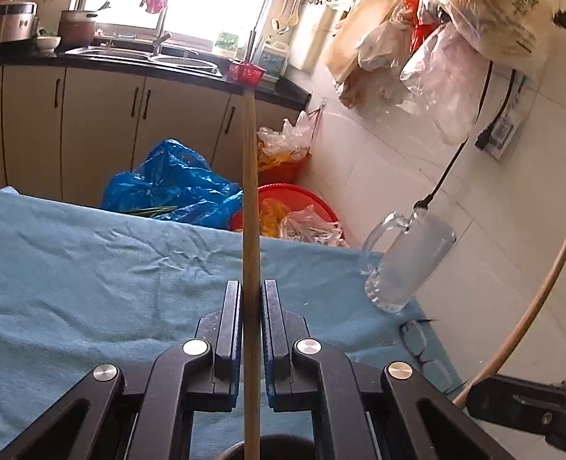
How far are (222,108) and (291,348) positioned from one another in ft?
4.015

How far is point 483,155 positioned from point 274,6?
143.2cm

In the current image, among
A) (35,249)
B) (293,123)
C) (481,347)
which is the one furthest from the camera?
(293,123)

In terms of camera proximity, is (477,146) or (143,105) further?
(143,105)

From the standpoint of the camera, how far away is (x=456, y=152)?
54.8 cm

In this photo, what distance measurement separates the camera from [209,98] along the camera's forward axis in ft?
3.623

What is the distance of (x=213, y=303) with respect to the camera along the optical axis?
0.321 m

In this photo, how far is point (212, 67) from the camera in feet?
3.872

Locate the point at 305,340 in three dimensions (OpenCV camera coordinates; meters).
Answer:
(0.007, 0.033, 0.084)

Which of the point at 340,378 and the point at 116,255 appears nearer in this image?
the point at 340,378

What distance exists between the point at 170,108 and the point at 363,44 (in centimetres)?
80.0

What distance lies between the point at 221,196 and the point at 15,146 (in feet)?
3.950

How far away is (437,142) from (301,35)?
107.8cm

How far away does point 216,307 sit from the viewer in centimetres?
31.7

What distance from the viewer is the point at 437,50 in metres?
0.435

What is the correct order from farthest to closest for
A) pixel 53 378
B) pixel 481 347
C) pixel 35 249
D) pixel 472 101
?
pixel 472 101 → pixel 481 347 → pixel 35 249 → pixel 53 378

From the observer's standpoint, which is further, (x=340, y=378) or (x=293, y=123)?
(x=293, y=123)

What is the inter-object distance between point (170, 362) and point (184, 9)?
72.20 inches

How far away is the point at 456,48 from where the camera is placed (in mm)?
446

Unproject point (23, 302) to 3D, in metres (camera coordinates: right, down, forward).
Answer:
(-0.256, 0.079, 0.201)

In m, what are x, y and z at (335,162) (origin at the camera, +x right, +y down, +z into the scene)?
(0.184, -0.232, 0.988)

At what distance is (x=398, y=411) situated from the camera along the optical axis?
2.24 inches

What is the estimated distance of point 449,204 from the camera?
0.565 m
